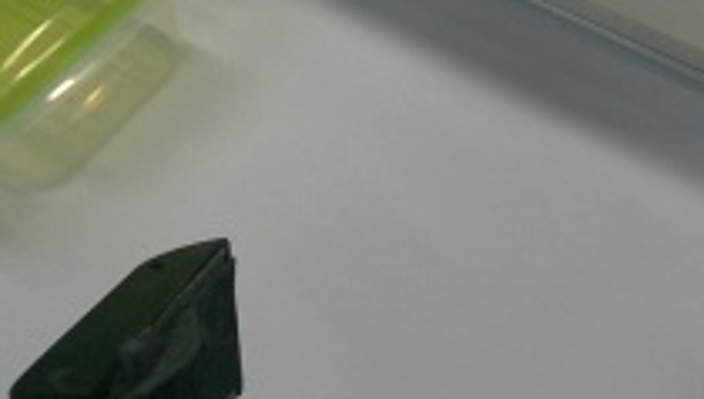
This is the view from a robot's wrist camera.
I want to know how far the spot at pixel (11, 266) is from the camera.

10.5 in.

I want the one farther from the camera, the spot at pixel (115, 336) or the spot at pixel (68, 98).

The spot at pixel (68, 98).

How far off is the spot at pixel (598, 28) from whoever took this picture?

11.0 in.

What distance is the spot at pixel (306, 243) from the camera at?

10.0 in.

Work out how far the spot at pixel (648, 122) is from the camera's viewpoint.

10.2 in.

